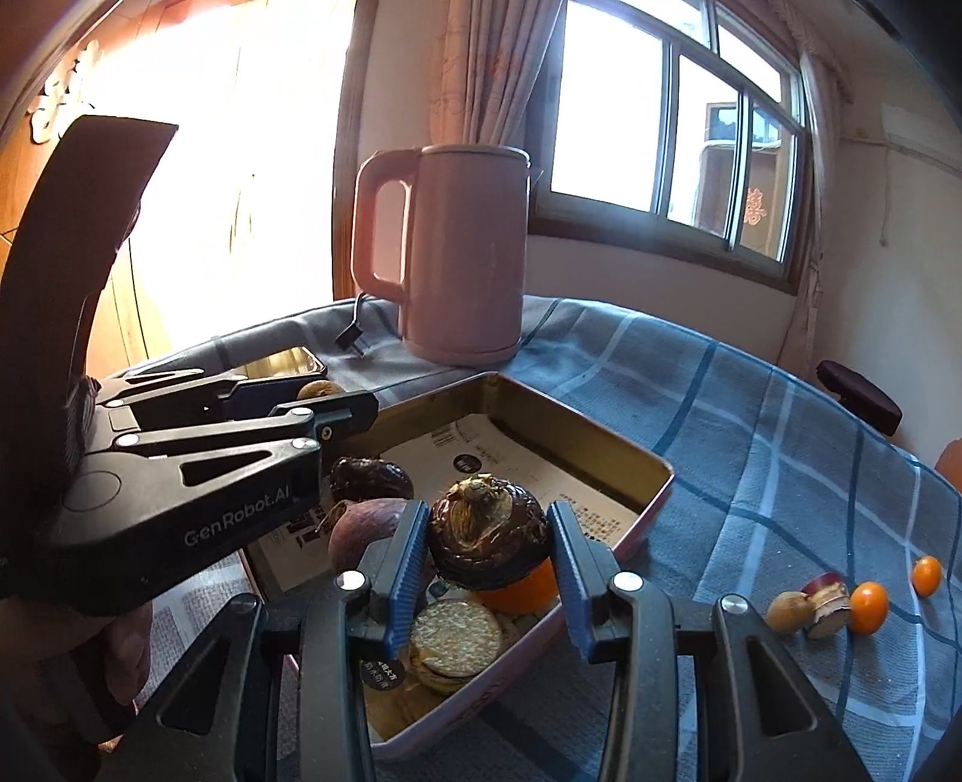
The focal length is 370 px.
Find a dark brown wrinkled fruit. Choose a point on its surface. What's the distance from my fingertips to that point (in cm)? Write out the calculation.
Where the fingertips would meet: pixel (488, 516), depth ≈ 12.9 cm
Dark brown wrinkled fruit: pixel (489, 525), depth ≈ 10.3 cm
Ahead = object depth - fingertip depth = 10.3 - 12.9 = -2.6 cm
Right of the fingertips ≈ 0.0 cm
Down from the fingertips ≈ -0.5 cm
Distance = sqrt(ahead^2 + right^2 + down^2) = sqrt((-2.6)^2 + 0.0^2 + (-0.5)^2) = 2.6 cm
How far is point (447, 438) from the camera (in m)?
0.256
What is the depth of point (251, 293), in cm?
95.5
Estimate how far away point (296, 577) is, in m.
0.154
